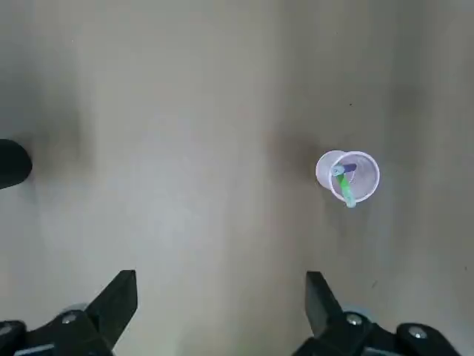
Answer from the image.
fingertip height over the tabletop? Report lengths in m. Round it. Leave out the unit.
0.44
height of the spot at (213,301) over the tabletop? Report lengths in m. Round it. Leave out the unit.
0.00
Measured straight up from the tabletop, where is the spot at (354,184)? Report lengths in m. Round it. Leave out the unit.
0.05
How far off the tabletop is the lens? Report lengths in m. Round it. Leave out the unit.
0.59
